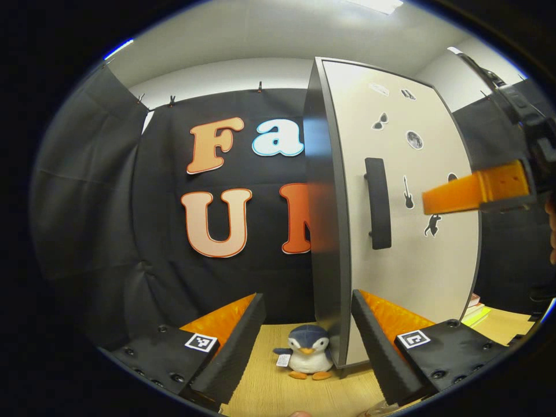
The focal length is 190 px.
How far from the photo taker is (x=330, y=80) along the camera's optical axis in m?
0.296

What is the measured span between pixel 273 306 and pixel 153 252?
24.83 inches

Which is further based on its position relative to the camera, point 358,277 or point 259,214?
point 259,214

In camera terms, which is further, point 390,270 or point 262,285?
point 262,285

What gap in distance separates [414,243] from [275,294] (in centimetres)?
63.6

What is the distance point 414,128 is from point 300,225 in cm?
55.5

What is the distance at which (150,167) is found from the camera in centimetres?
76.1

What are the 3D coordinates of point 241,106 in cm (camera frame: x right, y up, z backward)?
(-21.9, 62.8, -86.3)

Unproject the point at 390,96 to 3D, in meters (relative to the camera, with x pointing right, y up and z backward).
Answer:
(0.229, 0.281, -0.275)

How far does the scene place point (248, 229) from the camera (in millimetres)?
737

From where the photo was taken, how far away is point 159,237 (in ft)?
2.473

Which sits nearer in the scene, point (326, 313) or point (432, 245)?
point (432, 245)

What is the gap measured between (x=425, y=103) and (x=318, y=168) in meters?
0.351

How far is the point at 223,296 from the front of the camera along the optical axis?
736 mm

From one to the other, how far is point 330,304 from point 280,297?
1.432 ft

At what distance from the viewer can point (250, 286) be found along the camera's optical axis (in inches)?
28.56

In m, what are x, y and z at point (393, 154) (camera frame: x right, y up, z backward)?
(0.193, 0.108, -0.258)

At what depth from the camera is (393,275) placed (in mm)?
246

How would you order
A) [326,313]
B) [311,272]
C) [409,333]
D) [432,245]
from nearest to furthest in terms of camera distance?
1. [409,333]
2. [432,245]
3. [326,313]
4. [311,272]

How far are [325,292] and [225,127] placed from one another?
906 millimetres

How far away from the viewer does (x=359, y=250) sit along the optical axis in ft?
0.834

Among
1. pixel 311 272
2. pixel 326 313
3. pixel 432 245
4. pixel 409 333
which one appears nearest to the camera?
pixel 409 333

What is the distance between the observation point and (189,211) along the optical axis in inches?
29.72
